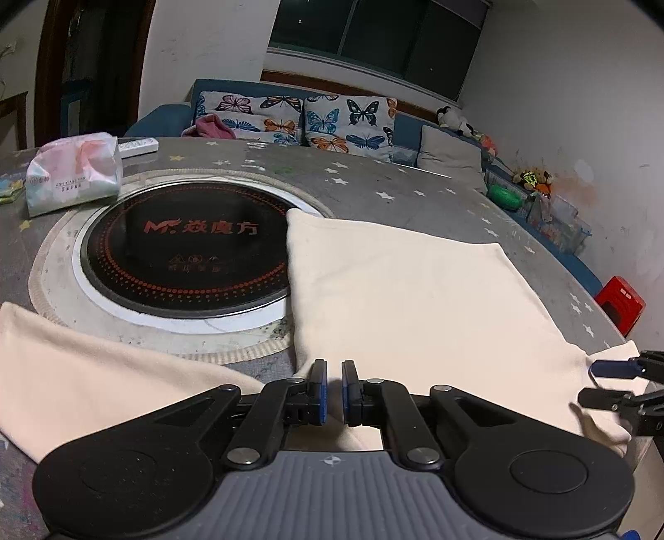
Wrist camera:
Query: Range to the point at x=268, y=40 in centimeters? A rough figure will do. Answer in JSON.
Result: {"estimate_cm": 141}
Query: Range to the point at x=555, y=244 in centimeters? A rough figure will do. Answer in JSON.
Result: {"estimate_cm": 164}
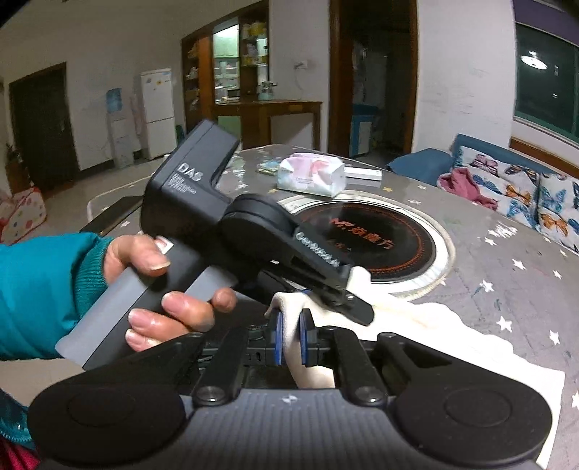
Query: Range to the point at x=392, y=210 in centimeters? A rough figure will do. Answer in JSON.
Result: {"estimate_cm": 47}
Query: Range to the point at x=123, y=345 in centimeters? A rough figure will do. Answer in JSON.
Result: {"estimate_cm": 13}
